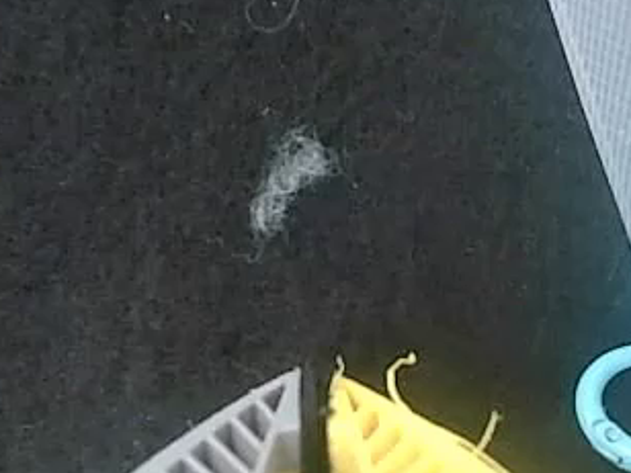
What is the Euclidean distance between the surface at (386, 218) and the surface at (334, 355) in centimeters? 2.2
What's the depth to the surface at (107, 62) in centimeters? 15.0
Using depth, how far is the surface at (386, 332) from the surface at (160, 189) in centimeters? 4.1
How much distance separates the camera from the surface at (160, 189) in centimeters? 14.6
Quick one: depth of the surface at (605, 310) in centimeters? 13.7
